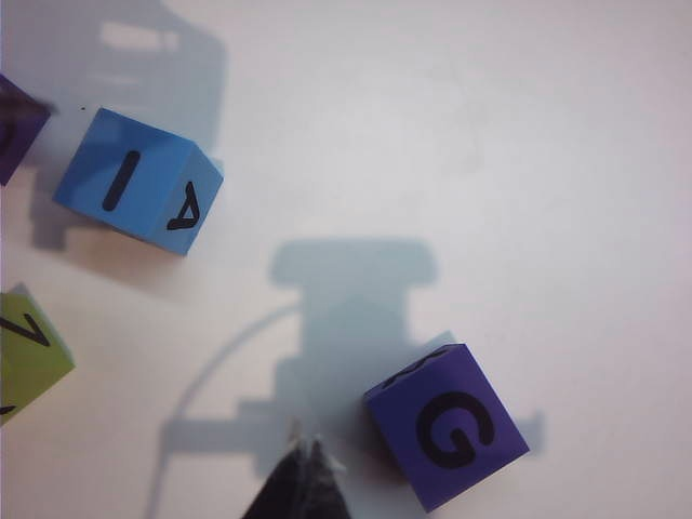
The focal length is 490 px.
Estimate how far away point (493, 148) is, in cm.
28.3
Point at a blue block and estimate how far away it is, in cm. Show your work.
Pixel: (135, 177)
Edges: (120, 229), (163, 131)
Apparent span = √((163 − 120)² + (229 − 131)²) = 107 px
True span ≈ 5.0 cm
Depth = focal length × true span ÷ apparent span = 490 × 5.0 ÷ 107 = 22.9 cm
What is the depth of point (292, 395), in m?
0.260
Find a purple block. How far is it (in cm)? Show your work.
Pixel: (450, 433)
Edges: (394, 454), (494, 393)
Apparent span = √((494 − 394)² + (454 − 393)²) = 117 px
True span ≈ 5.0 cm
Depth = focal length × true span ÷ apparent span = 490 × 5.0 ÷ 117 = 20.9 cm
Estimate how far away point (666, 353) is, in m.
0.260
